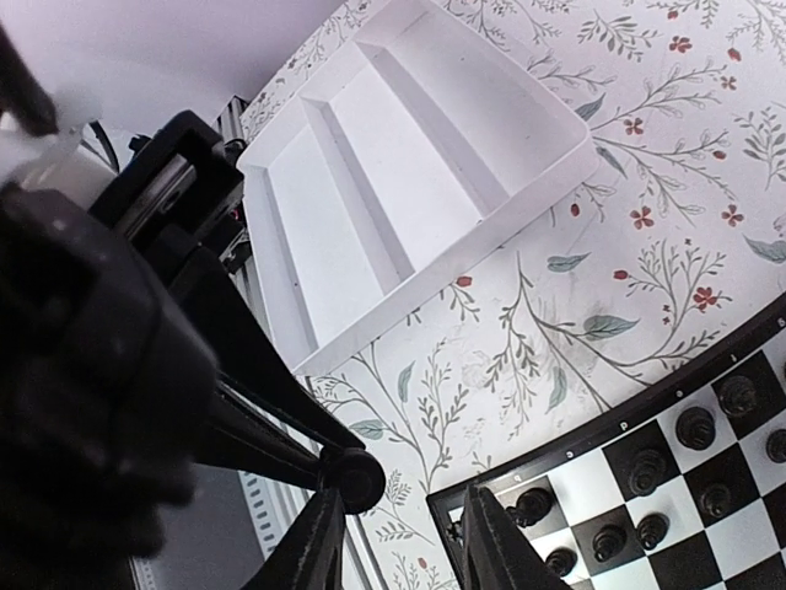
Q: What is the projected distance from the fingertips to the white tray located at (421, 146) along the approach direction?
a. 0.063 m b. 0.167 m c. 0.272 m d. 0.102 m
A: c
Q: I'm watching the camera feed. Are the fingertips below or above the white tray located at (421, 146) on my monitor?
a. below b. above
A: a
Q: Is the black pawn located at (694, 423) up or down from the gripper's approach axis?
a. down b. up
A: a
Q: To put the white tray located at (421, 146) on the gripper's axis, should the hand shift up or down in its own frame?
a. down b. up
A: b
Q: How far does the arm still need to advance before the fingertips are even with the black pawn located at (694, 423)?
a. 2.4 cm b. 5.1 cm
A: b
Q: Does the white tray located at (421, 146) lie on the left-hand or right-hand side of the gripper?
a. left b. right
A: b
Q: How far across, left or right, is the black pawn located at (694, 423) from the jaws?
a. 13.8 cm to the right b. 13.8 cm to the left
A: a
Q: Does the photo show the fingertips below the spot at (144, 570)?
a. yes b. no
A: b
